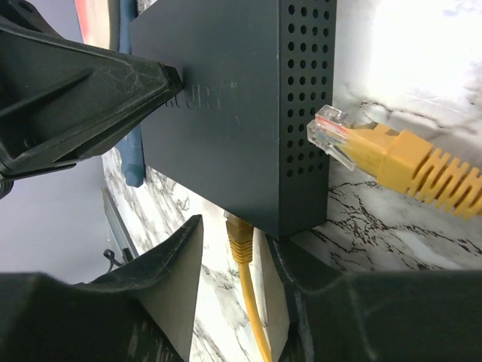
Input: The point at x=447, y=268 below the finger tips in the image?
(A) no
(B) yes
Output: B
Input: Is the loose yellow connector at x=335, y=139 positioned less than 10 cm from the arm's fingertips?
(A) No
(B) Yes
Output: B
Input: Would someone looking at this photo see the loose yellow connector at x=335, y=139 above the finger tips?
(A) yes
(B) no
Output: A
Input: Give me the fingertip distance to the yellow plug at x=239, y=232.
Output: 0.3 in
